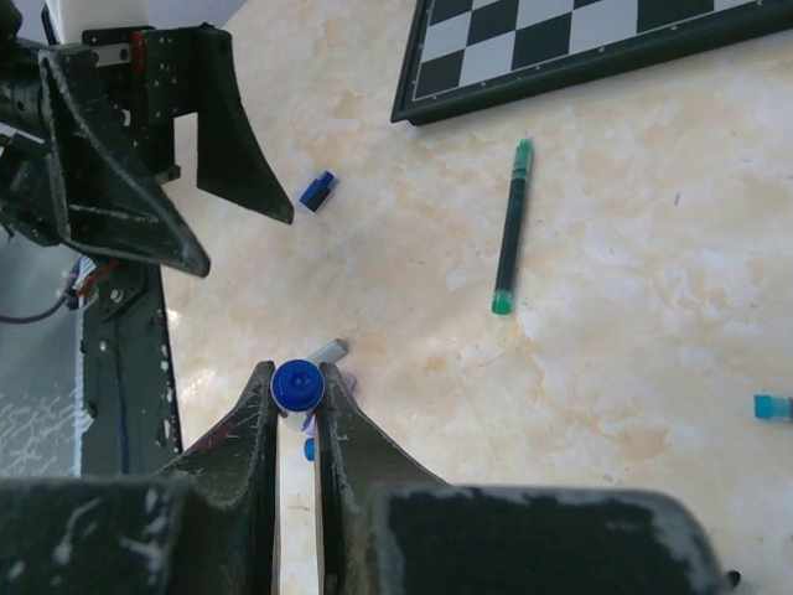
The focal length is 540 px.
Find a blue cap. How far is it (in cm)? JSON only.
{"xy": [296, 384], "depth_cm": 12.7}
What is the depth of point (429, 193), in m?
0.372
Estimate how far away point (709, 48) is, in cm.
29.0
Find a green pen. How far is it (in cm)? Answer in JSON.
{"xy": [523, 155], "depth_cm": 33.0}
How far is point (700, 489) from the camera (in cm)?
21.9
